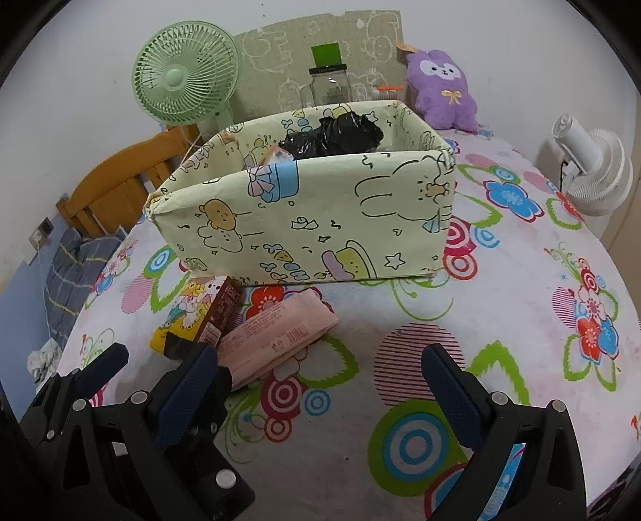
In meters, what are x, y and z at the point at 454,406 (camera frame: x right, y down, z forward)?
(0.051, 0.049, 0.073)

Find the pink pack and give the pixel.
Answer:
[277,333]

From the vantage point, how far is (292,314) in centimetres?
16.4

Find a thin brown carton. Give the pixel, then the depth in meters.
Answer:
[222,313], 0.164 meters

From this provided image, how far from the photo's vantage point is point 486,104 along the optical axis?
1.350 feet

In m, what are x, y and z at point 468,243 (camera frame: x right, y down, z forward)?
(0.129, -0.027, 0.185)

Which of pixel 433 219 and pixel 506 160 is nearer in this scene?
pixel 433 219

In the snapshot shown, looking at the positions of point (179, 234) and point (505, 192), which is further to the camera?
point (505, 192)

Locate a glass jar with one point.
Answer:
(329,86)

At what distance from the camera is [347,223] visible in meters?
0.14

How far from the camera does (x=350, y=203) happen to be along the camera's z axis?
0.13 metres

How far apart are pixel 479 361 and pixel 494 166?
11.80 inches

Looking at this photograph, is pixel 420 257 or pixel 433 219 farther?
pixel 420 257

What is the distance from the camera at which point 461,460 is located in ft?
0.29

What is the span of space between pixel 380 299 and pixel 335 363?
0.179 ft

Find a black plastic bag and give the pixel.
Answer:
(333,134)

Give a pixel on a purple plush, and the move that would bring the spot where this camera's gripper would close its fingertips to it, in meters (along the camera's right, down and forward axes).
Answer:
(441,90), offset (0.235, -0.391, 0.204)

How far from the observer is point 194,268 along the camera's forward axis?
0.18 meters

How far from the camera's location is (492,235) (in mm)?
185

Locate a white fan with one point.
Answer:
(593, 168)

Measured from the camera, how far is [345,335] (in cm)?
15.7

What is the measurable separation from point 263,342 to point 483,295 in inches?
6.24

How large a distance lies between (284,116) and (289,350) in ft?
0.72
